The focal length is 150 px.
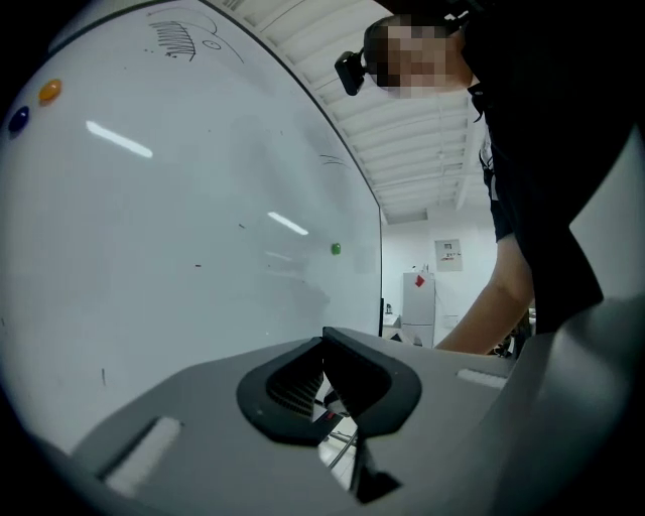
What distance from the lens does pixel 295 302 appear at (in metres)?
0.255

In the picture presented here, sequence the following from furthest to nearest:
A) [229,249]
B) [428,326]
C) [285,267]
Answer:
1. [428,326]
2. [285,267]
3. [229,249]

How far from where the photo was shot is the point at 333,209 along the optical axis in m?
0.392

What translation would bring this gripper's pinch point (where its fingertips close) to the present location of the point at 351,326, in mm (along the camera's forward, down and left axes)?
(346, 169, -82)

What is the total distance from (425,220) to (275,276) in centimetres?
357.7

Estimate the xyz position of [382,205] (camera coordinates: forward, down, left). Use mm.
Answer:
(2930, -1062, -1226)

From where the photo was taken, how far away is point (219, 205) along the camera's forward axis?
0.154 metres

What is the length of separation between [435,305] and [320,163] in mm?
3216

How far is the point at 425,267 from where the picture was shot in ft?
8.701

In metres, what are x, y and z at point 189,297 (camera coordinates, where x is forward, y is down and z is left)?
(0.123, 0.042, 0.135)

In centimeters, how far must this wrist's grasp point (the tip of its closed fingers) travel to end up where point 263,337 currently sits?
14.0

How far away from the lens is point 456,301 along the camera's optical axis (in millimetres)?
2244

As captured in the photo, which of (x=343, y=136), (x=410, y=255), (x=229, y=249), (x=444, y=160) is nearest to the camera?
(x=229, y=249)

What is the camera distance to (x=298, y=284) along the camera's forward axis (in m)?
0.266

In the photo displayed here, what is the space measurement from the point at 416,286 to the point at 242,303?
2.842 meters

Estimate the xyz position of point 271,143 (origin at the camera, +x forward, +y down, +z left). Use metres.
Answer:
(0.219, -0.194, 0.088)

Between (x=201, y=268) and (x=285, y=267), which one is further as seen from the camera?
(x=285, y=267)

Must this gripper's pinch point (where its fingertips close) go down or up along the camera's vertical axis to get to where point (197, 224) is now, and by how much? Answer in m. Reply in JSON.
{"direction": "up", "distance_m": 0.088}

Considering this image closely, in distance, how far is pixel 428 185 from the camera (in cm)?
217.6

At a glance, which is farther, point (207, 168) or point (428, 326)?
point (428, 326)

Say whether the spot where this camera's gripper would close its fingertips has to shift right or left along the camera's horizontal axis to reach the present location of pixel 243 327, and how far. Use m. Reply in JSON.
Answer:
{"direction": "left", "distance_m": 0.109}

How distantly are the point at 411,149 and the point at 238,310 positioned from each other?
2.401 metres

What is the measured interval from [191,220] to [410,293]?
2913 mm

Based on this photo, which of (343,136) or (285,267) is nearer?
(285,267)

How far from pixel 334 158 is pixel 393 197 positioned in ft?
8.838

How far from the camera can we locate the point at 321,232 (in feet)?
1.111

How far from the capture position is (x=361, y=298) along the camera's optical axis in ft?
1.777
